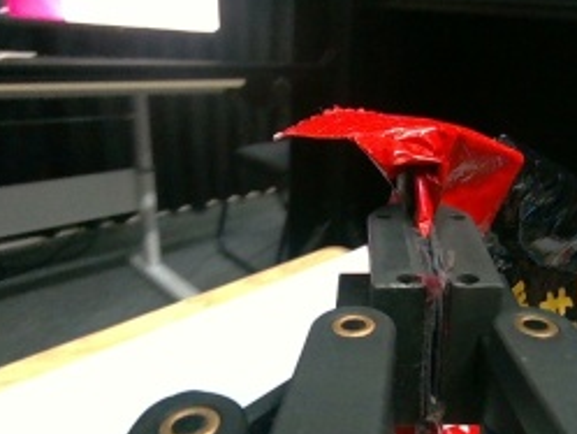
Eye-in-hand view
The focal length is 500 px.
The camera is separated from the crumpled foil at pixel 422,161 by 99 mm.
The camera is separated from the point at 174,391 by 409 mm.
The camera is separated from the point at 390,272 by 79 mm.
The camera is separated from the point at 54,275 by 1950 mm.
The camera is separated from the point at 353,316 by 71 mm.
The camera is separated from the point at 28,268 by 1982 mm.
